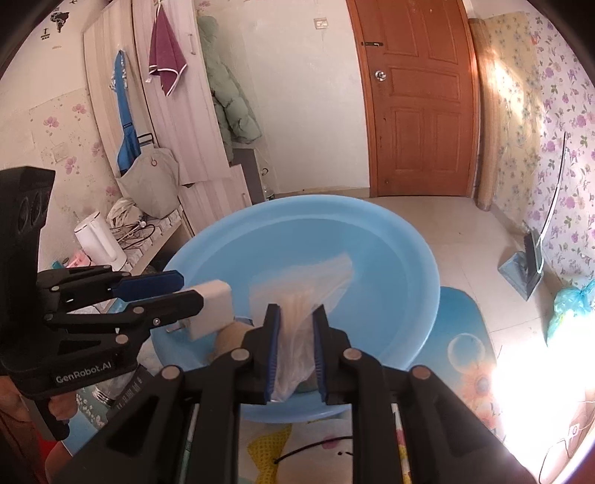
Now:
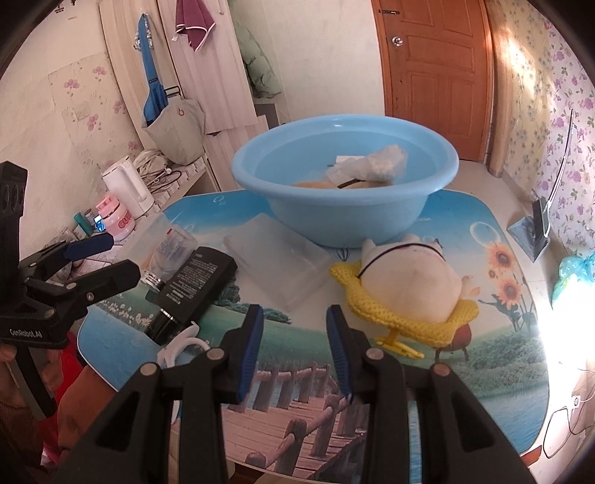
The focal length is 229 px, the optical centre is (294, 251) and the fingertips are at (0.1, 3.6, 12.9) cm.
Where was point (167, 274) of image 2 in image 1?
[113, 395]
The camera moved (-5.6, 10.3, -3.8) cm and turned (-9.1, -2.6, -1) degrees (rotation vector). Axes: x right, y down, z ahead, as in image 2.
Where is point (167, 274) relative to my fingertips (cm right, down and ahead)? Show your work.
Match in image 1: (113, 395)
Lens distortion: too large to triangulate
Estimated depth: about 23.0 cm
Right of the camera: about -14.5 cm
Down from the camera: about 2.6 cm
Offset = (right, down, depth) - fingertips = (-14.5, 2.6, 23.0) - (0.1, 3.6, 12.9) = (-14.6, -1.0, 10.1) cm
If I closed now, would that point be between the fingertips? no
